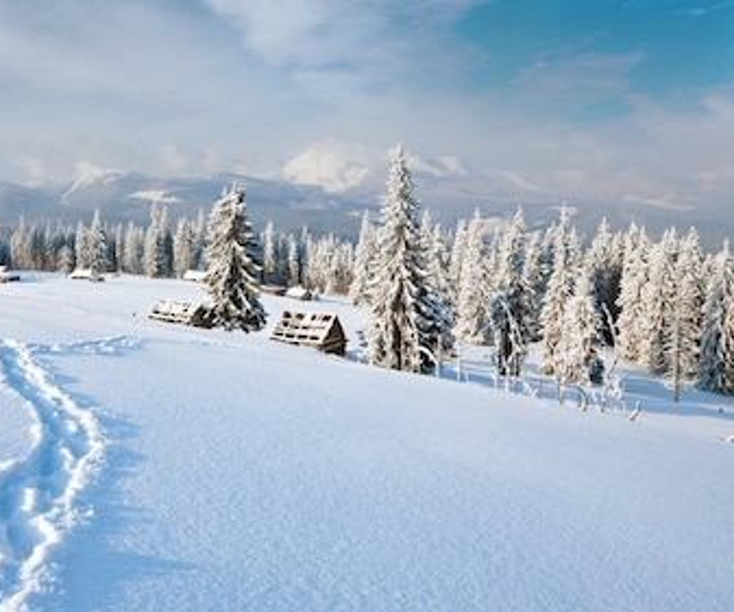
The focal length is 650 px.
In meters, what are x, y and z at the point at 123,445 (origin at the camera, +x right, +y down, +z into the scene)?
(-2.75, 1.56, 6.93)

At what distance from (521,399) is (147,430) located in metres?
11.9

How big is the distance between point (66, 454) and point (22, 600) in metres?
2.89

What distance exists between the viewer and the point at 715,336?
63.7 metres

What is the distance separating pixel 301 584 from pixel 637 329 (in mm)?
73057

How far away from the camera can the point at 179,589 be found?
427cm

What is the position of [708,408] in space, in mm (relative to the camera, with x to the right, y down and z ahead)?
(23977, 7297, 51600)

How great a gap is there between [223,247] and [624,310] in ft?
170

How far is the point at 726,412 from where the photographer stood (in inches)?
2006

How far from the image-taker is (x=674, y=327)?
6146 centimetres

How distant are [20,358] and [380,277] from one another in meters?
24.8

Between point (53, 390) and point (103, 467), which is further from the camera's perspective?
point (53, 390)

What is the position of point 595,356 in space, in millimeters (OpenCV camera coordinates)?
(15936, 3547, 50238)

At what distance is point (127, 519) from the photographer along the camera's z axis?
202 inches

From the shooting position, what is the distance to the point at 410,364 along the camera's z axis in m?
33.6

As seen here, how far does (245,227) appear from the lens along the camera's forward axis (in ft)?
123

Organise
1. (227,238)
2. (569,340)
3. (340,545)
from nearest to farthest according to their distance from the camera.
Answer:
(340,545)
(227,238)
(569,340)

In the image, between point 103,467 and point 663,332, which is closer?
point 103,467

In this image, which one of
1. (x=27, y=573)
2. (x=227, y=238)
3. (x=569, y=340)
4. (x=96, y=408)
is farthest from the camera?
(x=569, y=340)

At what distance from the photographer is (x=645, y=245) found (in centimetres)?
7989

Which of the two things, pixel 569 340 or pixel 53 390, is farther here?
pixel 569 340

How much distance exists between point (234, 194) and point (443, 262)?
128ft

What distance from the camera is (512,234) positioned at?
62.5 metres
